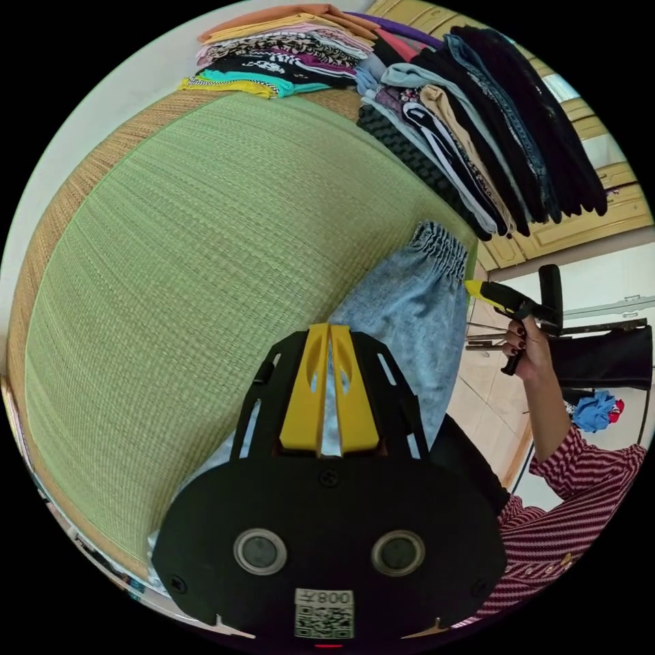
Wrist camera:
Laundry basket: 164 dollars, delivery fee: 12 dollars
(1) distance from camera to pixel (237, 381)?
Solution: 19.6 cm
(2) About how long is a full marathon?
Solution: About 42.2 kilometres
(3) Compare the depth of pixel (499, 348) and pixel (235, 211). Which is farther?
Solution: Pixel (499, 348)
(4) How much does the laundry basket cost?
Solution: 164 dollars
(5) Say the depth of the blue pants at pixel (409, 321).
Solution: 24.0 cm
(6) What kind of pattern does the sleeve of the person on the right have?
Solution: Dark red and white stripes
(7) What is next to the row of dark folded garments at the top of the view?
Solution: A stack of brightly coloured folded clothes is next to it.
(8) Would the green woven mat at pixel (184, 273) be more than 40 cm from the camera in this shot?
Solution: No
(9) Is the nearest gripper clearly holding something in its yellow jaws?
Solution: No, the jaws are over a light blue denim garment, but no clear grip on it can be seen.
